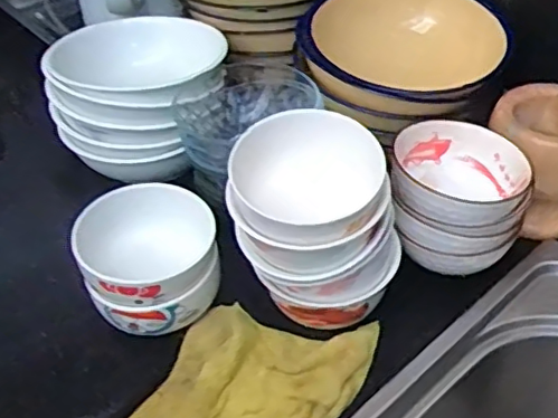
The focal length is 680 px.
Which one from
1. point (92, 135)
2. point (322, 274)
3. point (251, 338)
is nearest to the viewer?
point (322, 274)

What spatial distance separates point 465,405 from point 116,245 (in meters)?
0.307

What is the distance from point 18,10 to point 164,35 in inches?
14.83

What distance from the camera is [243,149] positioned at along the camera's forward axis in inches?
19.37

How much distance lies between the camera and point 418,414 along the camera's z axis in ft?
1.635

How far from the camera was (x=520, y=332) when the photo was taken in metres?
0.541

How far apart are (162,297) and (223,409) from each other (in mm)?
91

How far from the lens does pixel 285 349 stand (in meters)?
0.524

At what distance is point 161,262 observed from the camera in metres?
0.568

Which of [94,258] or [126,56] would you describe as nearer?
[94,258]

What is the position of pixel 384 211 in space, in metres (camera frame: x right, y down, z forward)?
(0.073, 0.002, 0.468)

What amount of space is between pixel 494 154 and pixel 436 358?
0.174 meters

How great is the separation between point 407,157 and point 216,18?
0.258 meters

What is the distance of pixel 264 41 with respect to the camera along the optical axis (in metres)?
0.691

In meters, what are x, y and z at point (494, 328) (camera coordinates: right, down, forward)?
(0.173, 0.096, 0.540)

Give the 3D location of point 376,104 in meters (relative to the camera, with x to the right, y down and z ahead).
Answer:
(0.085, -0.092, 0.590)

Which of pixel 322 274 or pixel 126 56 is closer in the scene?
pixel 322 274

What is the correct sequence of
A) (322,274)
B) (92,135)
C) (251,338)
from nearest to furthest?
1. (322,274)
2. (251,338)
3. (92,135)

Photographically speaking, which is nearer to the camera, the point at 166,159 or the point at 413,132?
the point at 413,132

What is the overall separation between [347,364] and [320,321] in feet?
0.125

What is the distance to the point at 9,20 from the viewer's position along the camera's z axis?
0.919 meters

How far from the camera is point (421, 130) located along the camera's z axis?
55.8 cm

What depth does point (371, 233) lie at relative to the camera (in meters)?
0.470
